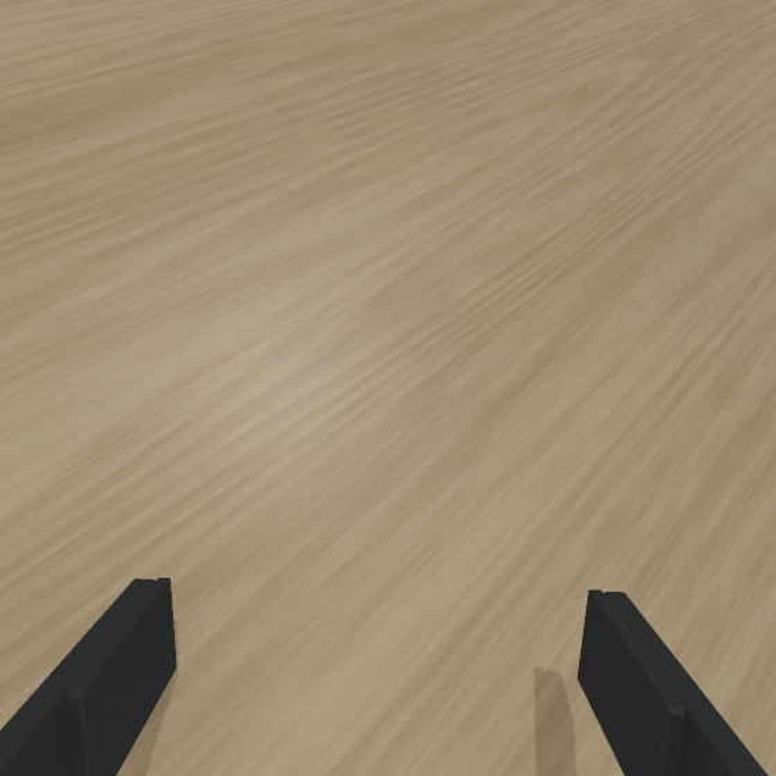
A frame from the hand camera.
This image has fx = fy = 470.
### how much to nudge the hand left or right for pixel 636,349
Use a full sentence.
The lateral shift required before the jaws line up with pixel 636,349 is 0.069 m to the right.

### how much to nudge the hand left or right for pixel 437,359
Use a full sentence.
The lateral shift required before the jaws line up with pixel 437,359 is 0.013 m to the right.

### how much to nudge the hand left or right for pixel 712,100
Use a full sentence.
The lateral shift required before the jaws line up with pixel 712,100 is 0.142 m to the right.

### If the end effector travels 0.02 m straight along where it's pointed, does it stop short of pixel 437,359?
Yes.

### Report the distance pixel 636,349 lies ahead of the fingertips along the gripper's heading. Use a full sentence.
Ignoring sideways offset, pixel 636,349 is ahead of the fingertips along the gripper's axis by 0.063 m.

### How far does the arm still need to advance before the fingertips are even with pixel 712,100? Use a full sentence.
Depth-wise, along the approach, pixel 712,100 lies in front of the fingers by 0.159 m.

